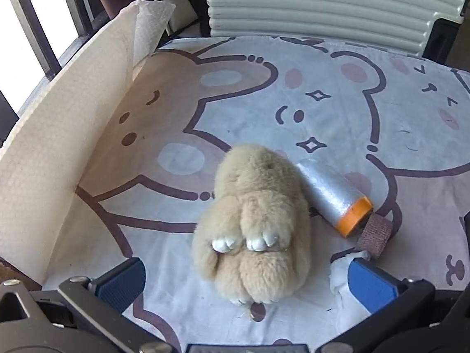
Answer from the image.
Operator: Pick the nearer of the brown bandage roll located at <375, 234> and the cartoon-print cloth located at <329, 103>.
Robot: The brown bandage roll
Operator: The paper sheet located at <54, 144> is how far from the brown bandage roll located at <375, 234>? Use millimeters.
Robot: 347 mm
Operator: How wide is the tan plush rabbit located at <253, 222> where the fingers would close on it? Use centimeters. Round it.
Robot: 10 cm
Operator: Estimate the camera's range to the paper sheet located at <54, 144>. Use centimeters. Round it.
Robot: 29 cm
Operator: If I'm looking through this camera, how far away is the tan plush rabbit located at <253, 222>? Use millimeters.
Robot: 250 mm
